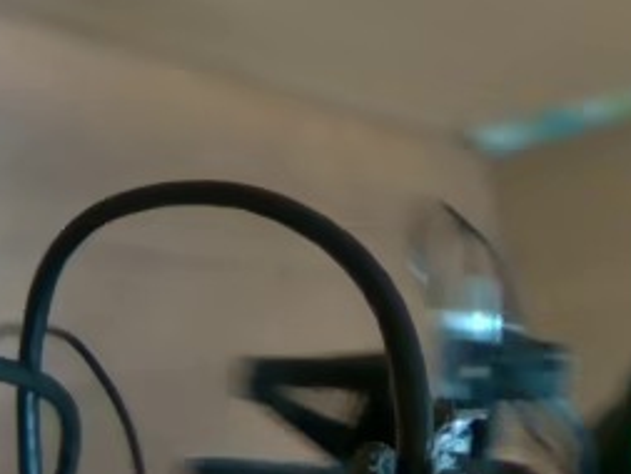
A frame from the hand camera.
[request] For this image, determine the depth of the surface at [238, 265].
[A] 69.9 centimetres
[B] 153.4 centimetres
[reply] [A] 69.9 centimetres
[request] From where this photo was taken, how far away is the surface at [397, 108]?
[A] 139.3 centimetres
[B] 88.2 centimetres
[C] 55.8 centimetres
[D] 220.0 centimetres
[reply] [B] 88.2 centimetres
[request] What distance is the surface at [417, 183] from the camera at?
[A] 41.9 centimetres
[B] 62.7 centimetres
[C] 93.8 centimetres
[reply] [C] 93.8 centimetres
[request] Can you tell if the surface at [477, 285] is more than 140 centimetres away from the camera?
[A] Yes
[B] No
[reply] [B] No
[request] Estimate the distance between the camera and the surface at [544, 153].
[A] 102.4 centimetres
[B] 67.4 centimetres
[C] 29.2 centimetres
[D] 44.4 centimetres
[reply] [A] 102.4 centimetres
